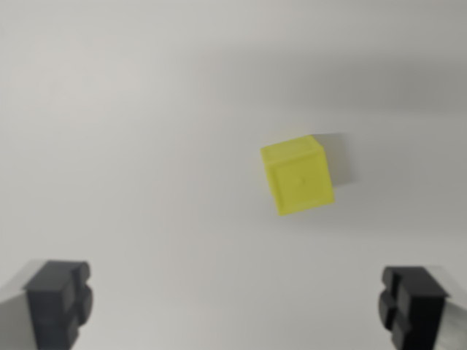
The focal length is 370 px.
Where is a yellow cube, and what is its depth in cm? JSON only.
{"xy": [295, 163], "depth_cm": 33.3}
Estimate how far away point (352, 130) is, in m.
0.373
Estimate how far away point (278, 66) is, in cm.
35.5
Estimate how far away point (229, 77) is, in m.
0.358
